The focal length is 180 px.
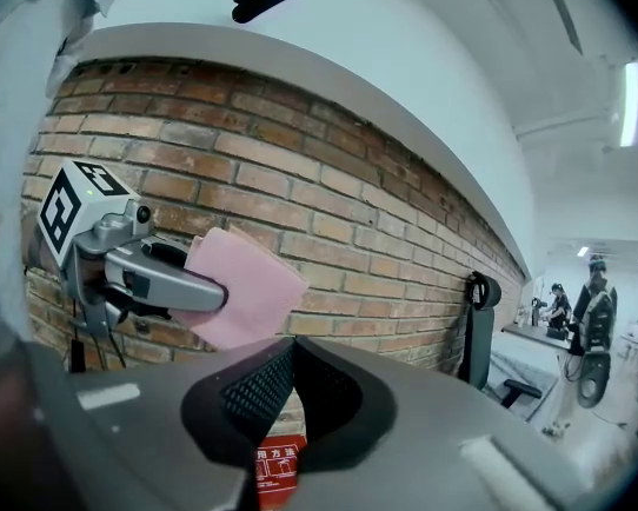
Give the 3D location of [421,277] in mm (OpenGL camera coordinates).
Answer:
(360, -76, -584)

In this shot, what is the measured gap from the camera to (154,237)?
146mm

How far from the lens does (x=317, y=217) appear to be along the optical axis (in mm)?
401

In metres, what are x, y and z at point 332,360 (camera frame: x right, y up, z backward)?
(0.007, -0.050, -0.078)

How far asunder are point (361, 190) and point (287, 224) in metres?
0.223

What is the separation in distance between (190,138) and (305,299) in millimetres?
436

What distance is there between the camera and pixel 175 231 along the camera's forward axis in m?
0.276

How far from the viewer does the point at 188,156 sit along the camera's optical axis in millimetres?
272

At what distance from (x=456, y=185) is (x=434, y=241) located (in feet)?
0.782

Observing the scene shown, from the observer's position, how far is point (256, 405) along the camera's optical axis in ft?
0.217

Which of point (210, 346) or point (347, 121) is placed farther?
point (347, 121)

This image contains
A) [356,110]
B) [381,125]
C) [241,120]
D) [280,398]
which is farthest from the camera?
[381,125]

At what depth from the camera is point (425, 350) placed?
65.3 cm

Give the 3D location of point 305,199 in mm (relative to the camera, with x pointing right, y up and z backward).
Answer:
(-29, 126, -386)

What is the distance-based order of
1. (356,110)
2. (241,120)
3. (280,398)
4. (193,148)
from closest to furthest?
(280,398)
(193,148)
(241,120)
(356,110)

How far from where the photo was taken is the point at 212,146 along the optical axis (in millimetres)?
290

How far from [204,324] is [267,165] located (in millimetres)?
331

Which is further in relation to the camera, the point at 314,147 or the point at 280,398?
the point at 314,147

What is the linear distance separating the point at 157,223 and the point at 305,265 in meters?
0.324

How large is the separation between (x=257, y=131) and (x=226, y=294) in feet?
1.196

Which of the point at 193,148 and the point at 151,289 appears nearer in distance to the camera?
the point at 151,289

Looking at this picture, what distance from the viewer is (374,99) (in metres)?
0.317

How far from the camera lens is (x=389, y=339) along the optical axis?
21.23 inches
